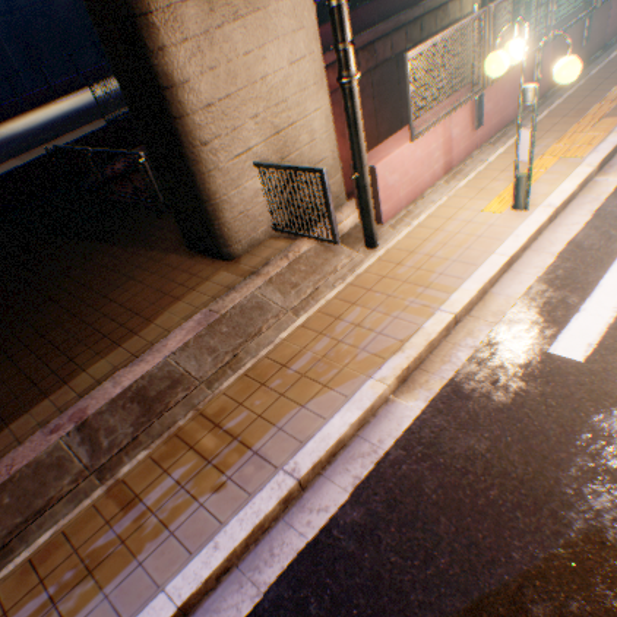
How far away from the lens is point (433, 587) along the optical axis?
11.6ft

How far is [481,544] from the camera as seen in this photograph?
3.73 meters

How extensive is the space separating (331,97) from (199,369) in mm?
18268

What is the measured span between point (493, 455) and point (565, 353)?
1599 mm

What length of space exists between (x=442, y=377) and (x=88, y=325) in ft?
17.6

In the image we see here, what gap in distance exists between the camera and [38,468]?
486 centimetres

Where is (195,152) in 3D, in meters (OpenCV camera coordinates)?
(-1.64, -2.18, 6.84)

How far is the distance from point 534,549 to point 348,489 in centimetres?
157

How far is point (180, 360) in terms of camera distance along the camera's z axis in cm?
593

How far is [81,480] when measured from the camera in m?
4.76

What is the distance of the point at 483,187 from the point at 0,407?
26.6ft

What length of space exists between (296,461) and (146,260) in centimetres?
555

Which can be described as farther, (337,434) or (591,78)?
(591,78)

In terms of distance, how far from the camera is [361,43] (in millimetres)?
21430

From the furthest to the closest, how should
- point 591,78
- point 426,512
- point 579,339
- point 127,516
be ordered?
point 591,78
point 579,339
point 127,516
point 426,512

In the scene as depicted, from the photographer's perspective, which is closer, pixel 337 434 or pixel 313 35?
pixel 337 434

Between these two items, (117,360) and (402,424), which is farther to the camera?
(117,360)

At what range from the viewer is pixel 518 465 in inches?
167

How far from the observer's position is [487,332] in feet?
18.8

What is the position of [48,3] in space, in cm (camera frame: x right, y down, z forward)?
(-2184, -2517, 4048)

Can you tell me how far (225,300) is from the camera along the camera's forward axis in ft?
22.2

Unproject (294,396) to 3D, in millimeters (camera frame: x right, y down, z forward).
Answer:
(-172, 1024, 5226)

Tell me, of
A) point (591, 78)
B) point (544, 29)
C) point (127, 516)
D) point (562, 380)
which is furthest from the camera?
point (591, 78)
